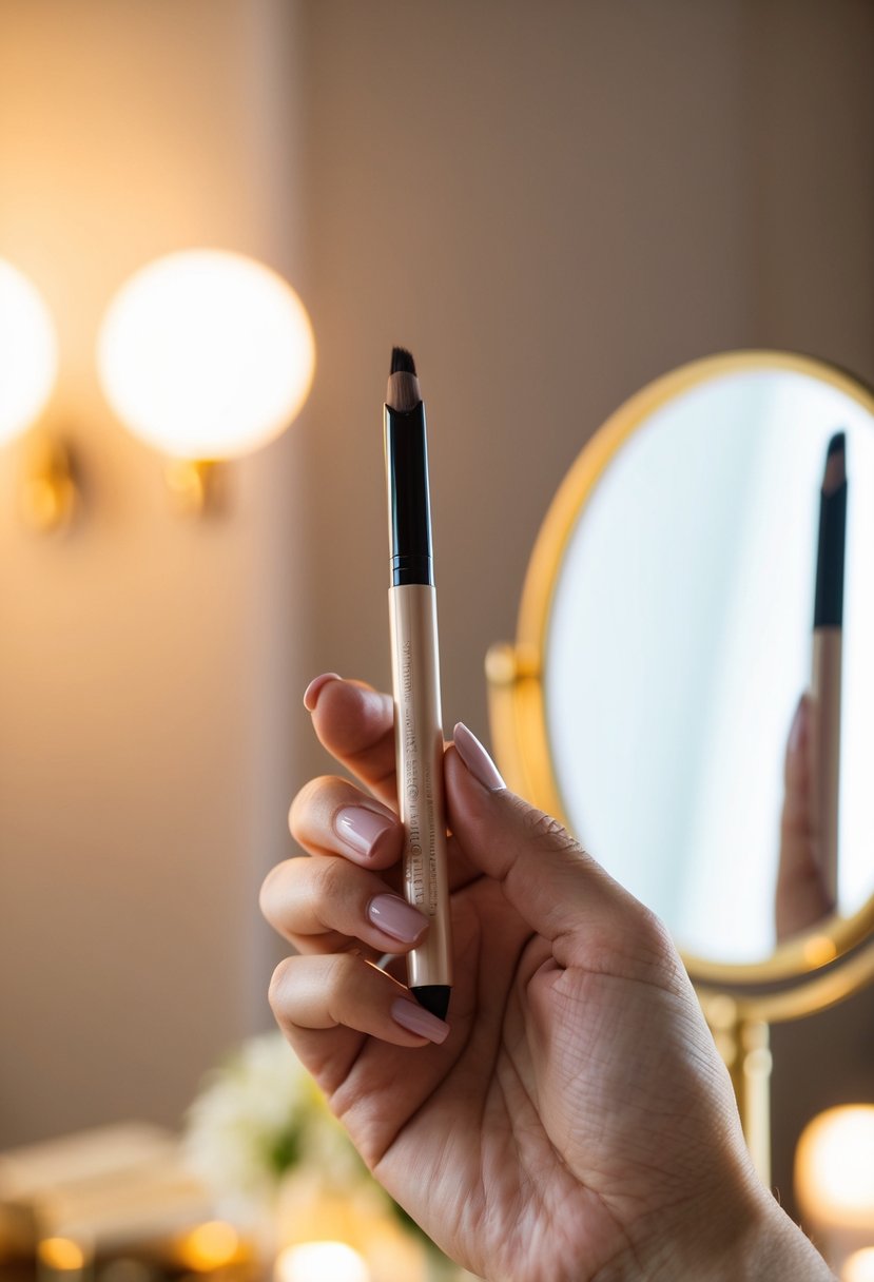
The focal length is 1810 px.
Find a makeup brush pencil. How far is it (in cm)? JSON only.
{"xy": [415, 681], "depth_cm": 38.2}
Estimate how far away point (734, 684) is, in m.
0.485
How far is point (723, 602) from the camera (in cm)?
48.9
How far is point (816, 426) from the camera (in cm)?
46.2
